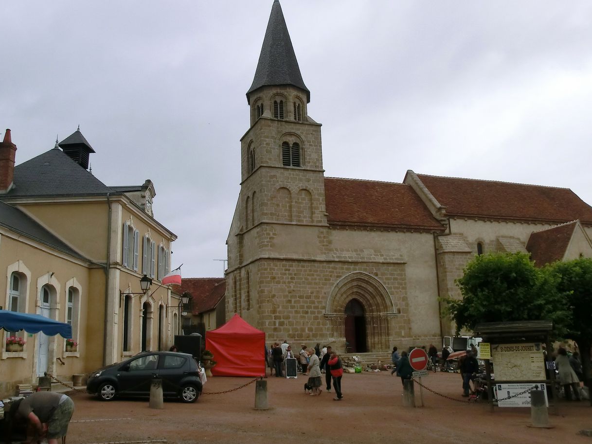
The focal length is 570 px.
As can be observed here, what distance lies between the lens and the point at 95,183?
65.2 ft

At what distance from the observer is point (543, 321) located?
13889mm

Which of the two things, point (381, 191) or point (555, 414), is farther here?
point (381, 191)

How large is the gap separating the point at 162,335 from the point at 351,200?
538 inches

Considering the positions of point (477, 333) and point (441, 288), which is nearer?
point (477, 333)

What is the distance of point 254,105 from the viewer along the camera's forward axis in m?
32.7

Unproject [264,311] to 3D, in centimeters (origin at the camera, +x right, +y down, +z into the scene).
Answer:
(-154, 440, 2785)

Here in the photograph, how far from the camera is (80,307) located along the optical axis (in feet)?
58.6

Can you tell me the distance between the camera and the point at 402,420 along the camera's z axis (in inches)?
490

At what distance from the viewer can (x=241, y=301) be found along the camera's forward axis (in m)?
30.9

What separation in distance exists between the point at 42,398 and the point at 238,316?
1826cm

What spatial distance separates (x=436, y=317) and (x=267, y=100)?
15229mm

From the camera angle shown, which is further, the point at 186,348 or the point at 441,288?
the point at 441,288

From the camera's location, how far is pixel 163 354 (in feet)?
49.3

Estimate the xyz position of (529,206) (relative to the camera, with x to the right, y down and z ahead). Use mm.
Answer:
(15082, -993, 37727)

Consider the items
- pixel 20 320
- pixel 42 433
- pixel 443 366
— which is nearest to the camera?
pixel 42 433

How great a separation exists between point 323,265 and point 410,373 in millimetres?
14480

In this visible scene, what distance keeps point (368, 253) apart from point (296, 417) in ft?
62.4

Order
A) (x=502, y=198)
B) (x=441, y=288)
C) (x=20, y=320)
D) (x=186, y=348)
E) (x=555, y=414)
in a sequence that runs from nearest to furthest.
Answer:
(x=20, y=320) < (x=555, y=414) < (x=186, y=348) < (x=441, y=288) < (x=502, y=198)

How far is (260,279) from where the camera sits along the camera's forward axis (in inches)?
1112

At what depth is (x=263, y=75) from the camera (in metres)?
32.5

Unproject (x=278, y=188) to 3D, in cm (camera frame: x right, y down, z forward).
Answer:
(-94, -178, 2990)

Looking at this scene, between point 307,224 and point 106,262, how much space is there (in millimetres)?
13295
